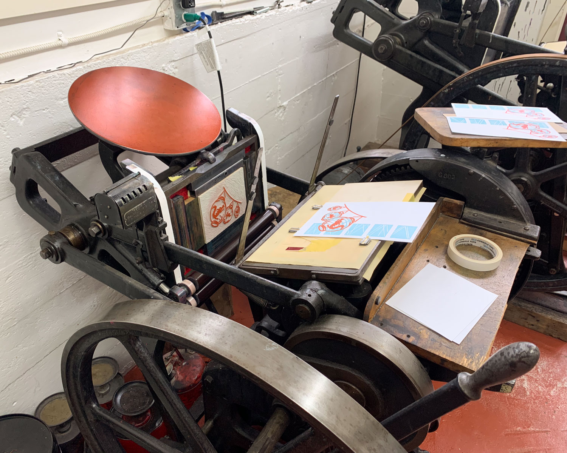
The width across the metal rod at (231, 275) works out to 3.0 cm.
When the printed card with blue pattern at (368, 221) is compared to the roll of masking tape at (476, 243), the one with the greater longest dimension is the printed card with blue pattern.
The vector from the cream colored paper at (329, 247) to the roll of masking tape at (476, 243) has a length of 33.9 cm.
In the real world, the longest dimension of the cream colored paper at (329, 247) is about 35.2 cm.
